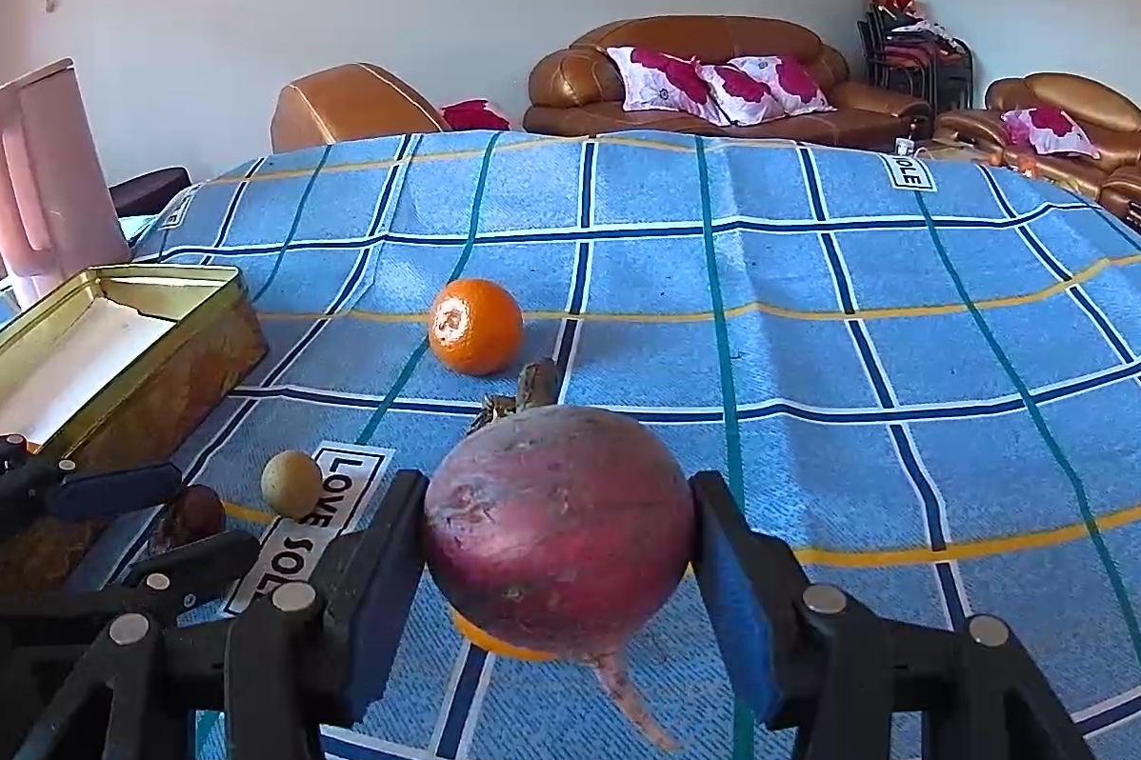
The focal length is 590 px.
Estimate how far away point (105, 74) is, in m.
1.708
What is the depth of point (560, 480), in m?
0.093
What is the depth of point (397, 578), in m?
0.087
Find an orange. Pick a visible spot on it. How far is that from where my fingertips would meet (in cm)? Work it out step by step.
Where the fingertips would meet: at (559, 492), depth ≈ 12.9 cm
Orange: at (476, 318), depth ≈ 26.4 cm
Forward = object depth - fingertip depth = 26.4 - 12.9 = 13.5 cm
Right of the fingertips ≈ -3.6 cm
Down from the fingertips ≈ -4.2 cm
Distance = sqrt(forward^2 + right^2 + down^2) = sqrt(13.5^2 + (-3.6)^2 + (-4.2)^2) = 14.6 cm
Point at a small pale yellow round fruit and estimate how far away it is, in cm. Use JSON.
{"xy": [290, 477], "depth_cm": 20.1}
